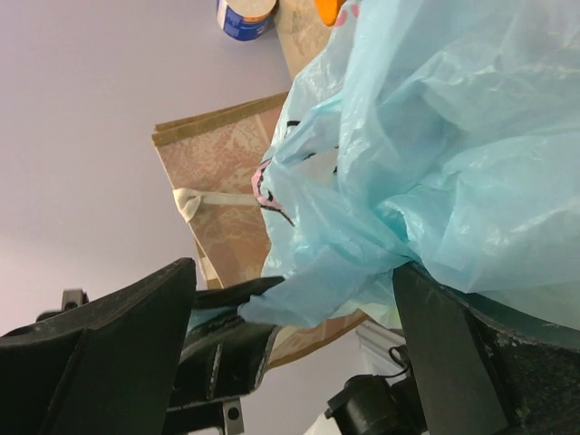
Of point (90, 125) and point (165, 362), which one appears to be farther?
point (90, 125)

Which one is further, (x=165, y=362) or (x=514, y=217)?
(x=165, y=362)

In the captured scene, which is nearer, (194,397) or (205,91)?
(194,397)

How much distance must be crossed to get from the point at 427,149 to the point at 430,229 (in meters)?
0.024

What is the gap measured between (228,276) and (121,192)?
0.401 m

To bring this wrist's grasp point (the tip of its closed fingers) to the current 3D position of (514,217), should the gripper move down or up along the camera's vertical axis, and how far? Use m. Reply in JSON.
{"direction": "up", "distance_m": 0.019}

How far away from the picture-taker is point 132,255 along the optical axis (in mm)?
655

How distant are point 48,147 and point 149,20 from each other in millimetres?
307

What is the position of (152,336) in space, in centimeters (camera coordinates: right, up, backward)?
(-4.3, -3.3, -10.4)

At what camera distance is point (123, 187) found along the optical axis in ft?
2.159

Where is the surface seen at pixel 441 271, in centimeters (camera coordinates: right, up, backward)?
(4.1, -1.4, -10.0)

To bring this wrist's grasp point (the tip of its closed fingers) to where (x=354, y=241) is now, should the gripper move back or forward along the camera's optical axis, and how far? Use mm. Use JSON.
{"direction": "back", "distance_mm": 30}

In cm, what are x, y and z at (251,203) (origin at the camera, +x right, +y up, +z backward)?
(-4.9, 2.1, -38.5)

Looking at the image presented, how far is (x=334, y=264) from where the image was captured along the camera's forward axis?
4.83 inches

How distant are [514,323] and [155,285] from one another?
98mm

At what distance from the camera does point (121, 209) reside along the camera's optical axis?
655mm

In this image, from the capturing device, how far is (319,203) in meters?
0.123

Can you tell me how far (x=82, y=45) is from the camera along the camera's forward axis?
0.653 metres

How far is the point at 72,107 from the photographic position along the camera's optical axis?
0.644 metres

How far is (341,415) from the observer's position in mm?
415

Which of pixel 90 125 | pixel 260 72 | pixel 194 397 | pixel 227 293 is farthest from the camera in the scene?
pixel 260 72

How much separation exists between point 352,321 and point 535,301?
418 mm

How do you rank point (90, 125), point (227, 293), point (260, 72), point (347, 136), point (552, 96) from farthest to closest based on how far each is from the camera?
point (260, 72) → point (90, 125) → point (227, 293) → point (347, 136) → point (552, 96)

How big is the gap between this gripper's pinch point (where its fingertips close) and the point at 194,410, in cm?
9.9

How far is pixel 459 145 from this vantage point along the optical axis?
0.335 ft

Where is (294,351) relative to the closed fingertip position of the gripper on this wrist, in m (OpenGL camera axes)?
(-0.003, -0.144, -0.302)

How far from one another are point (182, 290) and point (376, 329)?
56.7 centimetres
